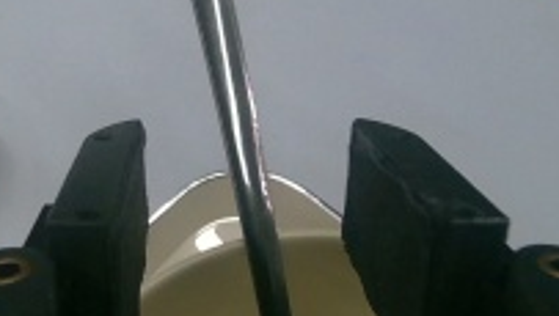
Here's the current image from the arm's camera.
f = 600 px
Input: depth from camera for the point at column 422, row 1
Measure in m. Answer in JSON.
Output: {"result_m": 0.279}
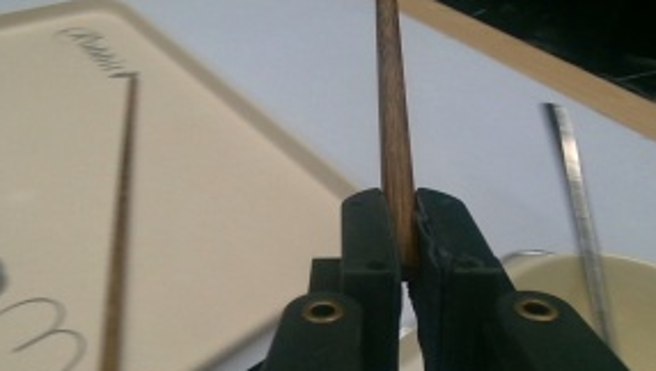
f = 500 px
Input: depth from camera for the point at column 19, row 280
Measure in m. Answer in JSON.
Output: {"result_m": 0.248}
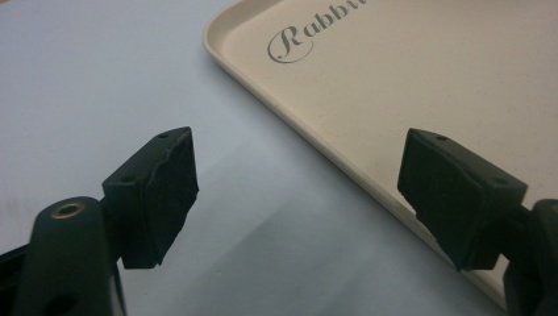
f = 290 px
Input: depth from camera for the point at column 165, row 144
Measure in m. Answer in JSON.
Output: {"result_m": 0.089}
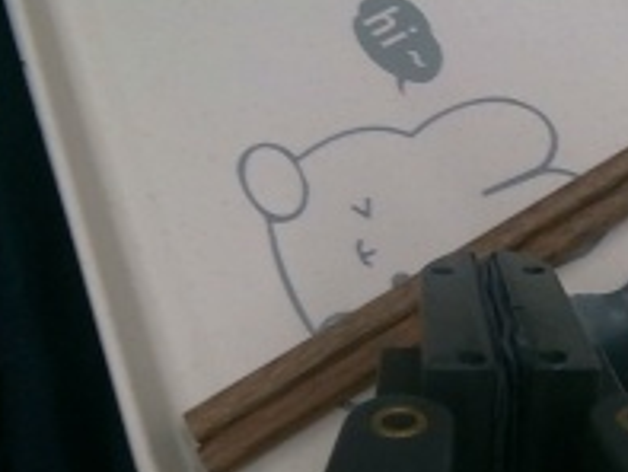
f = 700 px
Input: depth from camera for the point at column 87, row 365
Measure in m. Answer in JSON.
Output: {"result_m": 0.227}
